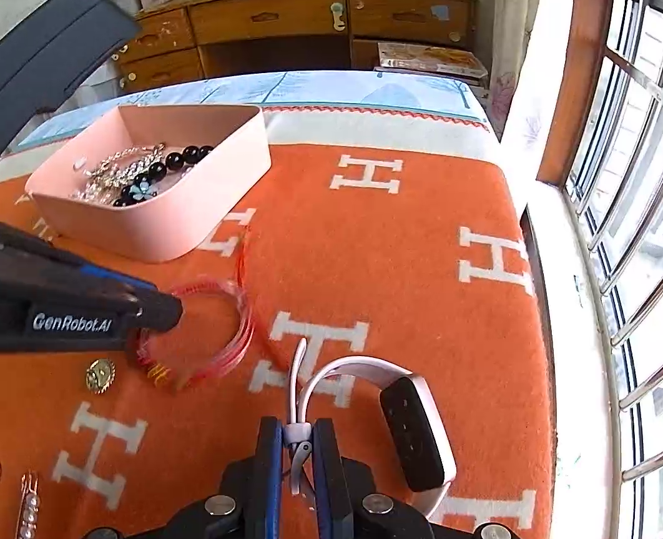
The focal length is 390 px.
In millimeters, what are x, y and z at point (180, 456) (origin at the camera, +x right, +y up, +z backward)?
(-64, -79, -140)

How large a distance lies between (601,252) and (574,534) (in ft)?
1.80

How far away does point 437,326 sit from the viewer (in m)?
0.18

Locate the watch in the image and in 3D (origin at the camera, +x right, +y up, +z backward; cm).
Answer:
(417, 433), at (3.2, -5.7, -12.5)

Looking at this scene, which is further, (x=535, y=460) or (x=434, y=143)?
(x=434, y=143)

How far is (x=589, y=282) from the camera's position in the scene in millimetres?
649

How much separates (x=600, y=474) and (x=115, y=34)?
668 mm

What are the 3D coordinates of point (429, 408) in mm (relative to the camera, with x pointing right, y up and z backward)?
(36, -48, -126)

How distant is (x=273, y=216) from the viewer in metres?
0.24

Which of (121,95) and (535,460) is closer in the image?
(535,460)

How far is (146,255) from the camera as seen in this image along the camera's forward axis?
0.21m

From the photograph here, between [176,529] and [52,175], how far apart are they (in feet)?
1.05

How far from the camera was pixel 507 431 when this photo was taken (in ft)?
0.47

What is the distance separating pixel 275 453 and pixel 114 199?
266 mm

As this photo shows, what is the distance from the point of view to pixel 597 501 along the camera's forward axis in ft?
1.24

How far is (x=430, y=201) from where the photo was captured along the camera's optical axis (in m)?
0.24

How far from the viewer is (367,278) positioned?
202 millimetres

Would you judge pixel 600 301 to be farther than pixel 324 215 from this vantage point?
Yes
